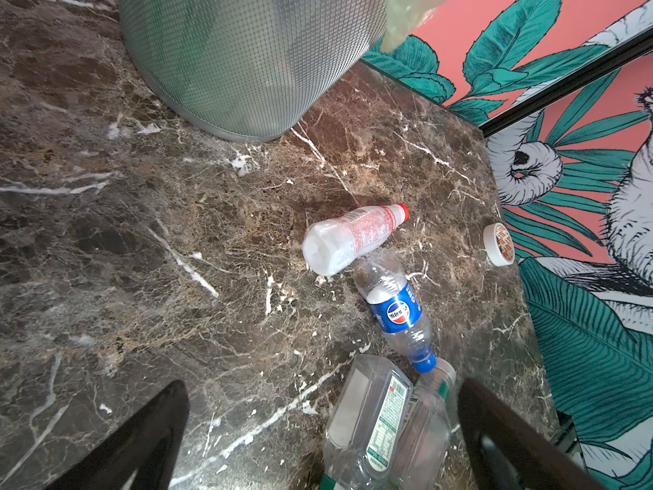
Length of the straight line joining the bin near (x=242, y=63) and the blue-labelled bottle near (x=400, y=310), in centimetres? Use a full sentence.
The segment joining the bin near (x=242, y=63) and the blue-labelled bottle near (x=400, y=310) has a length of 28.6 centimeters.
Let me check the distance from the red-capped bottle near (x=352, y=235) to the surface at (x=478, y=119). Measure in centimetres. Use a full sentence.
The red-capped bottle near (x=352, y=235) and the surface at (x=478, y=119) sit about 72.2 centimeters from each other.
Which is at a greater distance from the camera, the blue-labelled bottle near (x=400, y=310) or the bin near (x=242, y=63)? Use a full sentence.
For the blue-labelled bottle near (x=400, y=310) versus the bin near (x=242, y=63), the deeper object is the blue-labelled bottle.
